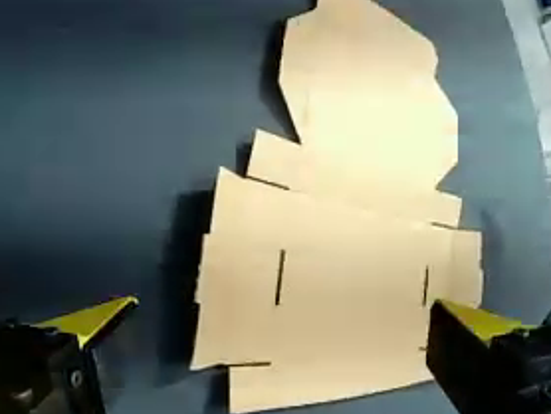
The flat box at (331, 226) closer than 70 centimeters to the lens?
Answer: Yes.
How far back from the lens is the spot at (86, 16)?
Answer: 25 centimeters.
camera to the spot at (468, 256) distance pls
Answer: 47 centimeters.
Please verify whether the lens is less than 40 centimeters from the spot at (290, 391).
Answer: Yes.
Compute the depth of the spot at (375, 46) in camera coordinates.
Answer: 41 centimeters.
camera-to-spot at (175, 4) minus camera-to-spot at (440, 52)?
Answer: -20 centimeters.
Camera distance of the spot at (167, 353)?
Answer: 27 centimeters.
